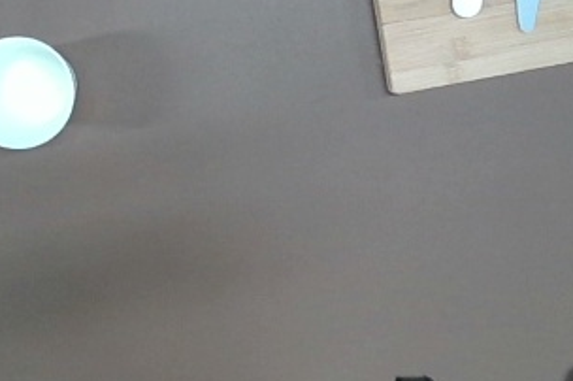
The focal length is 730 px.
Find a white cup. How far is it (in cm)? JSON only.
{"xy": [19, 83], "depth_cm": 51.9}
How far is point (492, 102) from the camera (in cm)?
57.9
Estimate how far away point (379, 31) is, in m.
0.561
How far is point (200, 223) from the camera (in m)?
0.587
